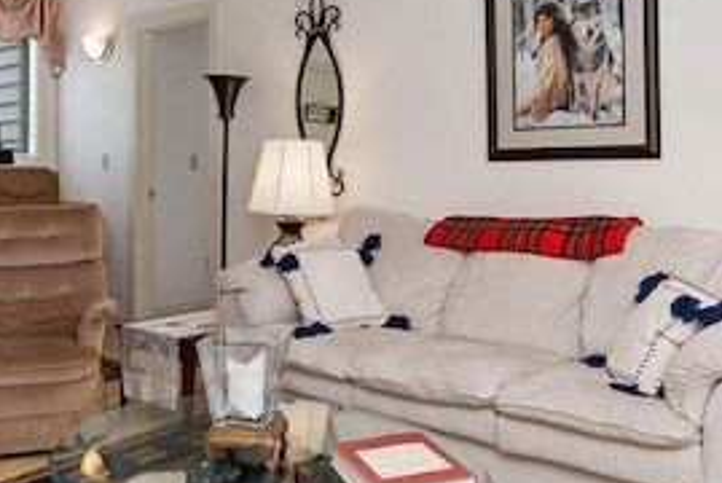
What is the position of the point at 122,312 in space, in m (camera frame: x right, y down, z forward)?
(-1.56, 0.45, 5.64)

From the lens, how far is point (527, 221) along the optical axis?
132 inches

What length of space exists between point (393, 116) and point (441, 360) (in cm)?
159

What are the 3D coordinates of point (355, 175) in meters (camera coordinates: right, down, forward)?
(-0.02, -0.34, 4.21)

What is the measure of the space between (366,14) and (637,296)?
203cm

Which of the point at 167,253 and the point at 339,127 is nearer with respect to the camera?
the point at 339,127

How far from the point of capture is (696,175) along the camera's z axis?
310 cm

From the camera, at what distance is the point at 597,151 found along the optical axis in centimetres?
335

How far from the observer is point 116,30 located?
552 cm

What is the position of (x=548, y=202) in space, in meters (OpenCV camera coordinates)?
(0.79, -0.17, 3.53)

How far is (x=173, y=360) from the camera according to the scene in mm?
3648

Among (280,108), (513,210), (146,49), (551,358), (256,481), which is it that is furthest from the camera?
(146,49)

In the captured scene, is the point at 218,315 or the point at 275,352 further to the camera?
the point at 218,315

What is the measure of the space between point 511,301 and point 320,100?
1.65 meters

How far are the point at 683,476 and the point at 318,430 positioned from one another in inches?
38.0

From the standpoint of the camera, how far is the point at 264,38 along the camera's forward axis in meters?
4.56

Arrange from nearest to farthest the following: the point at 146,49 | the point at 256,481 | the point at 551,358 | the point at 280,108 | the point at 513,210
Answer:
the point at 256,481
the point at 551,358
the point at 513,210
the point at 280,108
the point at 146,49

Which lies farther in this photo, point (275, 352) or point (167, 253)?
point (167, 253)

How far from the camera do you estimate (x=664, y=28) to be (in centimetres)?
312

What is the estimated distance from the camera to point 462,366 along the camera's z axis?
2705 mm

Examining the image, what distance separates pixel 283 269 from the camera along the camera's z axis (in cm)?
346

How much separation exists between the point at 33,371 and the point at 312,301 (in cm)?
107

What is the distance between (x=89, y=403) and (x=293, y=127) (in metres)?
1.79
